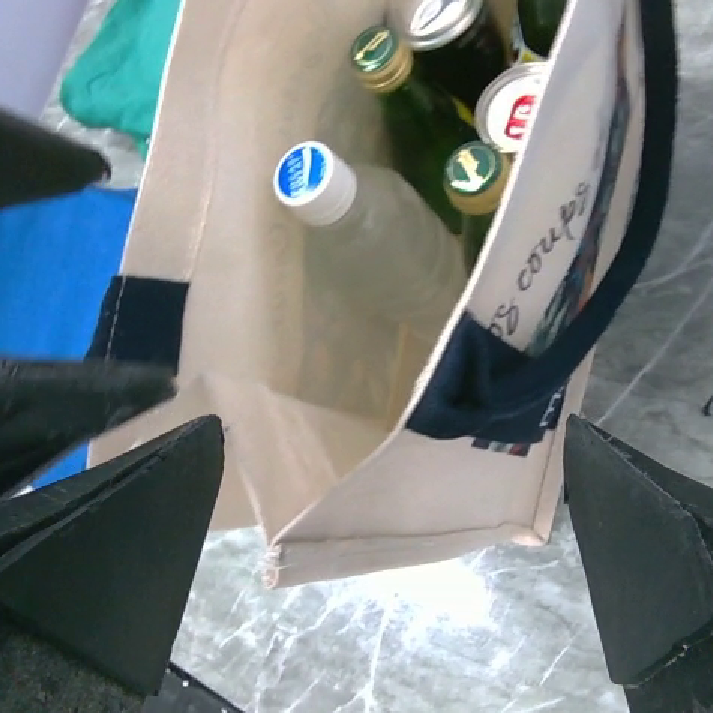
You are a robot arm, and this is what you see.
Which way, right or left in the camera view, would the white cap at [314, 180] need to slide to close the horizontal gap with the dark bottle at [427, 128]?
right

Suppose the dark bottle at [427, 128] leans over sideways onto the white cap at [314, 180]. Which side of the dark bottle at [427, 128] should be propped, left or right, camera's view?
left

